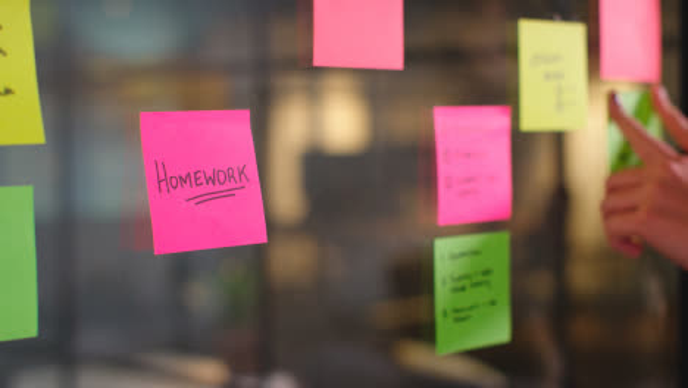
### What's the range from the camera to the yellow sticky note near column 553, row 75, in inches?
20.3 in

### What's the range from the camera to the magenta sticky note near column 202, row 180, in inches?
16.5 in

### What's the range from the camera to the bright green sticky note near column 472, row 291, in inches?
19.7 in

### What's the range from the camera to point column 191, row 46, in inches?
17.3 in

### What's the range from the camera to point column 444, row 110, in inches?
19.0 in

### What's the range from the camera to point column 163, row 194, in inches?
16.1 in

